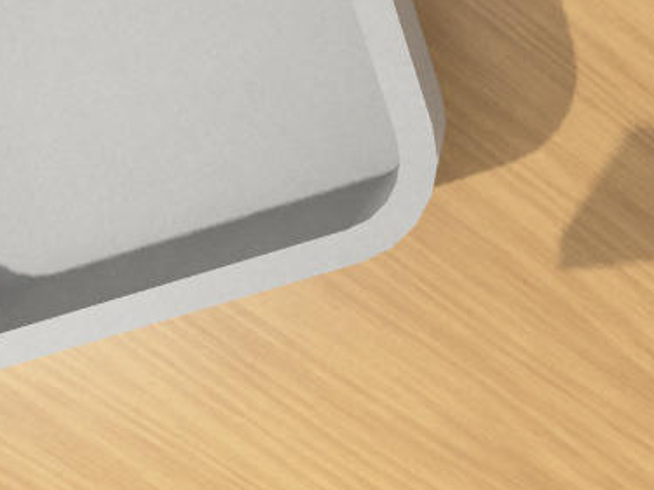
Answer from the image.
> How far is the surface at (292, 74) from me, looking through this camera? Reply in plain English.
It's about 9.0 inches away.
> Is it the surface at (344, 217) or the surface at (128, 251) that's closer to the camera? Reply in plain English.
Pretty sure it's the surface at (344, 217).
> What's the as-the-crow-flies distance from the surface at (128, 251) to the surface at (253, 37)? Reply in plain English.
Approximately 2.5 inches.
> Compute the norm of the vector from the surface at (292, 74) to the surface at (194, 450). Reply in plain English.
The distance is about 4.2 inches.
> For the surface at (253, 37) and the surface at (194, 450), which is farther from the camera? Reply in plain English.
The surface at (194, 450), it's more distant.
